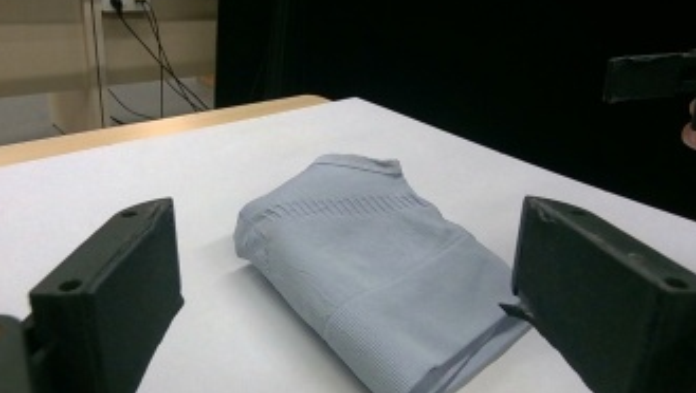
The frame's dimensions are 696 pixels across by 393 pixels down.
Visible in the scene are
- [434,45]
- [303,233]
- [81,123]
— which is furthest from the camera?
[81,123]

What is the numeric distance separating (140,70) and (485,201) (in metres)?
1.638

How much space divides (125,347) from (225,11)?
1.610m

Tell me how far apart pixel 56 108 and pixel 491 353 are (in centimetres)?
225.5

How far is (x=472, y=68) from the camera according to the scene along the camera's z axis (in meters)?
1.179

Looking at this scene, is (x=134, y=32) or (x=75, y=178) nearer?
(x=75, y=178)

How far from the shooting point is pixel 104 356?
0.192 feet

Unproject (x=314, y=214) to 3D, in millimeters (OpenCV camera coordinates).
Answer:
(-23, 12, 310)

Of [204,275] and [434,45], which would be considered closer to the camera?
[204,275]

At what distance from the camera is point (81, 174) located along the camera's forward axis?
408 millimetres

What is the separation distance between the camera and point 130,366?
0.066 metres

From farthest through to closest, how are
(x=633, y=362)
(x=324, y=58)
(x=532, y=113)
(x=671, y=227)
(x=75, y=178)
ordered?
(x=324, y=58)
(x=532, y=113)
(x=671, y=227)
(x=75, y=178)
(x=633, y=362)

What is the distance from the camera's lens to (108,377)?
6.0 centimetres

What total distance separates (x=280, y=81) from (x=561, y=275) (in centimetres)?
158.6

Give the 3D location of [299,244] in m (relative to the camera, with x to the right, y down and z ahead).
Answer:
(-0.030, 0.029, 0.283)

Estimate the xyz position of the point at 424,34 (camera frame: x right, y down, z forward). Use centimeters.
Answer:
(20.1, -43.3, 124.0)

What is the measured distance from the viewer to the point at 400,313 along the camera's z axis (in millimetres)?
268

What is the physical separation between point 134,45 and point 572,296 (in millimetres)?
1886

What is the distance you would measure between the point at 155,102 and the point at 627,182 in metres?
2.024

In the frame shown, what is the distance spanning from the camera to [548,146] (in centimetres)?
110.7

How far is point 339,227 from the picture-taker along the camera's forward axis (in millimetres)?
311

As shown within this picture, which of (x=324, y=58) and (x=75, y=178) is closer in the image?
(x=75, y=178)

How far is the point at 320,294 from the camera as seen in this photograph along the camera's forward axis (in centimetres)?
25.9
